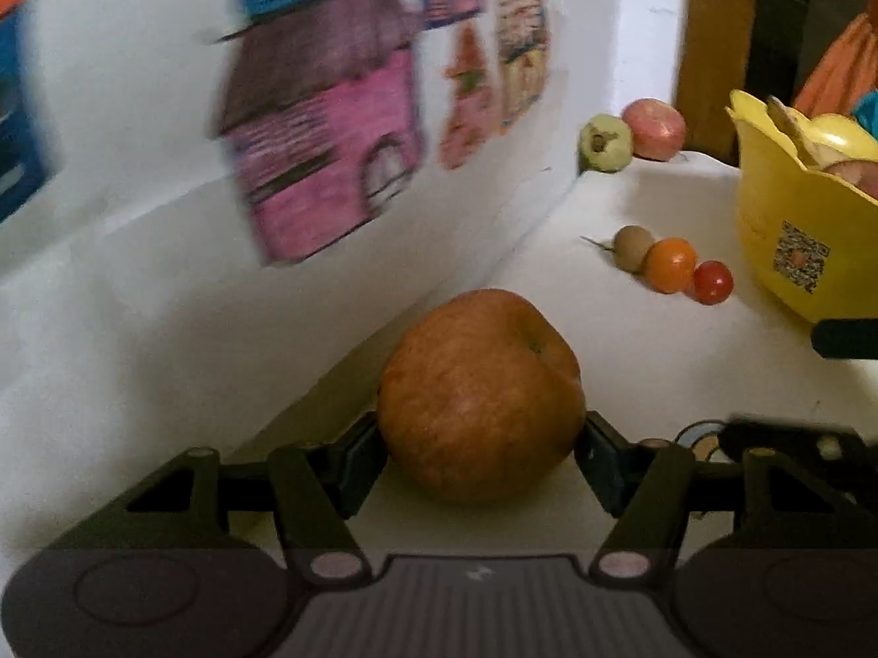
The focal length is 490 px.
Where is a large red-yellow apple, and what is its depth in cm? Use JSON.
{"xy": [481, 404], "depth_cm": 12.0}
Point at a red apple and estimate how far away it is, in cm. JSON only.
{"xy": [658, 126], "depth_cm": 43.1}
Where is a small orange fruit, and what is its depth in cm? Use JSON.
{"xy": [669, 264], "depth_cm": 25.5}
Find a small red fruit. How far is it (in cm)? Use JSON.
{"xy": [713, 282], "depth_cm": 25.1}
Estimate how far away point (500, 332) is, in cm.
13.3
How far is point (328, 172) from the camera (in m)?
0.13
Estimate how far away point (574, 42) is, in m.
0.32
